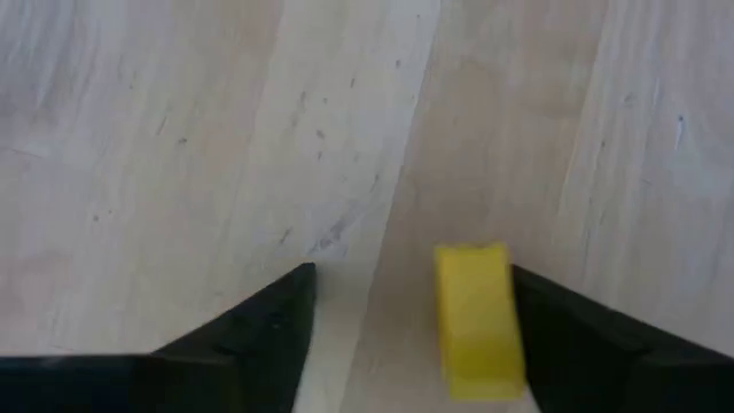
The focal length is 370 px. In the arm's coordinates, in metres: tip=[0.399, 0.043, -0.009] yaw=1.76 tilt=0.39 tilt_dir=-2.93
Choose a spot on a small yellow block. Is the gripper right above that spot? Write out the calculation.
Small yellow block: pixel (476, 324)
Going straight down, the gripper lands at: (404, 275)
Gap right in the image: about 0.014 m
Gap up in the image: about -0.007 m
Image right, in the arm's axes = (cos(yaw), sin(yaw)) = (cos(1.76), sin(1.76)) = (-0.188, 0.982)
Image up, in the arm's axes = (-sin(yaw), cos(yaw)) = (-0.982, -0.188)
Move = gap right * image right + gap up * image up = 0.014 * (-0.188, 0.982) + (-0.007) * (-0.982, -0.188) = (0.004, 0.015) m
New position = tip + move = (0.399, 0.043) + (0.004, 0.015) = (0.403, 0.058) m
Distance to move = sqrt(0.004^2 + 0.015^2) = 0.016 m
Lined up (within 0.02 m)? 0.016 < 0.02, so yes
